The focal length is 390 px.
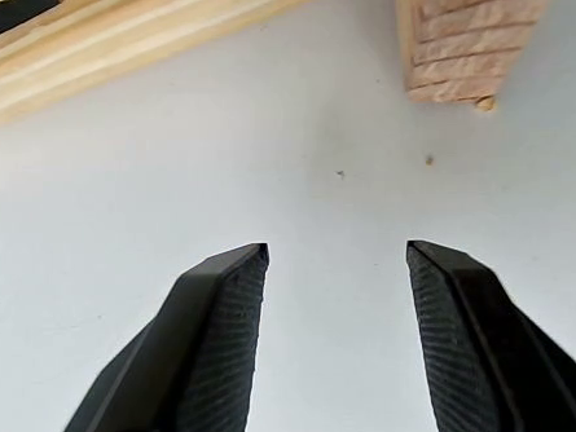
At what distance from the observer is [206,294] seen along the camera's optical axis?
2.69 inches

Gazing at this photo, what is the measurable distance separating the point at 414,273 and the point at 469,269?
0.056ft

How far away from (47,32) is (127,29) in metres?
0.031

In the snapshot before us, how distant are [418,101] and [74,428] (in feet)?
0.419

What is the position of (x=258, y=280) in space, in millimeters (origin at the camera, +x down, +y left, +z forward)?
(15, 7, 90)

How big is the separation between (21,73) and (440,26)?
0.530 ft

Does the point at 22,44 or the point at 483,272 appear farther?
the point at 22,44

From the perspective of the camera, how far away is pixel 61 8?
159 mm

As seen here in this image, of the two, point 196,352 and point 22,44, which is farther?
point 22,44

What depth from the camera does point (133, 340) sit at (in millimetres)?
64

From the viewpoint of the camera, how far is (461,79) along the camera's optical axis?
11.9 centimetres

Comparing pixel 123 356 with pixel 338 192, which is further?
pixel 338 192

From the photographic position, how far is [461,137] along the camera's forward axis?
0.417 feet

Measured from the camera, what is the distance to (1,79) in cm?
17.1

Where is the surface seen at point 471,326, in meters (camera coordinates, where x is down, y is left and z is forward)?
(0.017, -0.029, 0.059)

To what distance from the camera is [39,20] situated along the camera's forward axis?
0.535 feet

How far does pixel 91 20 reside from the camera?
0.508 feet

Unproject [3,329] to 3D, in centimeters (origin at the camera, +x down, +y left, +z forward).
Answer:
(4.8, 11.9, 17.6)

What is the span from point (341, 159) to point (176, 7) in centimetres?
8.3

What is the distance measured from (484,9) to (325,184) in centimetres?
6.7

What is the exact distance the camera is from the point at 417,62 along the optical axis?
0.374 ft
